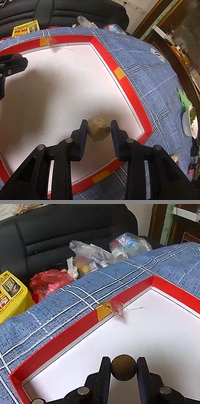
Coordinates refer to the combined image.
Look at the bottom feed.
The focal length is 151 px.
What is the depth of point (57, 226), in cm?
75.1
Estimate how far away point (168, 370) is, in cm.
16.2
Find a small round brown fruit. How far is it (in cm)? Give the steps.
Pixel: (123, 368)
Edge pixels: (123, 354), (124, 381)
Span in the image = √((124 − 123)² + (381 − 354)²) = 27 px
Physical span ≈ 2.1 cm
Distance = focal length × physical span / span in the image = 151 × 2.1 / 27 = 11.7 cm
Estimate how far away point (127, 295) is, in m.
0.216
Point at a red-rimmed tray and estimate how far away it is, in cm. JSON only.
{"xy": [180, 296], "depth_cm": 23.7}
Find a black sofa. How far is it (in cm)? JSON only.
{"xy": [34, 235], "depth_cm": 69.2}
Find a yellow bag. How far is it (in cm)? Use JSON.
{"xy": [2, 299], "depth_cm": 50.6}
